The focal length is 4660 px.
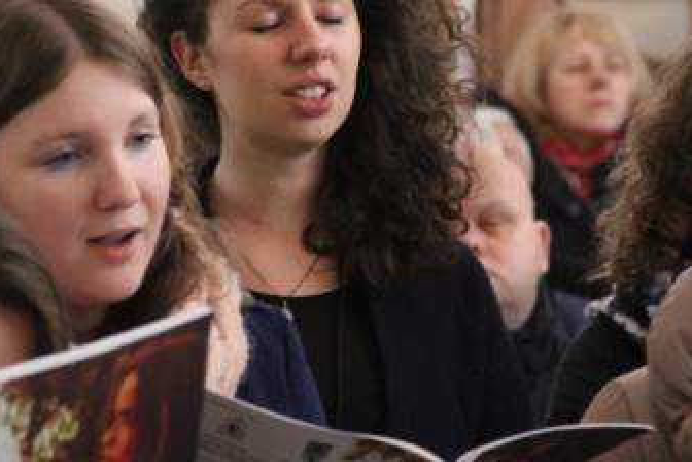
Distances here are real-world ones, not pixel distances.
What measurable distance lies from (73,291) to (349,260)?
1.39 m

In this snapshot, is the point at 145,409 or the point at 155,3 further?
the point at 155,3

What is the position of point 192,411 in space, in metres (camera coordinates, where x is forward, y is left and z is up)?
(3.78, 0.12, -0.15)

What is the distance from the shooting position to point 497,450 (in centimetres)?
429

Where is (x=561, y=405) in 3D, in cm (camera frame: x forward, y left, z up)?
(630, -29, -24)

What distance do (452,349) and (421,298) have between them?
0.30ft

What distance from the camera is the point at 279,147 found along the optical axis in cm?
615

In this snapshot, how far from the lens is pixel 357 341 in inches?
235

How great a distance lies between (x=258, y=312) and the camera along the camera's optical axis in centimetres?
536

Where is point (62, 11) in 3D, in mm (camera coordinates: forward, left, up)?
(4917, 299, 232)

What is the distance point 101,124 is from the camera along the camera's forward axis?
4.77m

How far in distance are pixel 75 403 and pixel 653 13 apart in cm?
1387

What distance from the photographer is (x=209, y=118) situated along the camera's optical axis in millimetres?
6500

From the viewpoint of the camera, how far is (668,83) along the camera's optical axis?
266 inches

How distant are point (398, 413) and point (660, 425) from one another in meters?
0.75

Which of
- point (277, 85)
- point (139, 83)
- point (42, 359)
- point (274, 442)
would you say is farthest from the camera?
point (277, 85)

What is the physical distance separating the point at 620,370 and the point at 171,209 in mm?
1273

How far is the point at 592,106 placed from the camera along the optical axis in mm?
11391

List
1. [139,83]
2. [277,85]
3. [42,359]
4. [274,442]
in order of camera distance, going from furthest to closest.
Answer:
[277,85], [139,83], [274,442], [42,359]

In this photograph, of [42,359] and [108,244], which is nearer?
[42,359]

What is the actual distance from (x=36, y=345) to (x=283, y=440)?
27 cm

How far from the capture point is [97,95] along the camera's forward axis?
4.80 meters

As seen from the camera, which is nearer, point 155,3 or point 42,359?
point 42,359
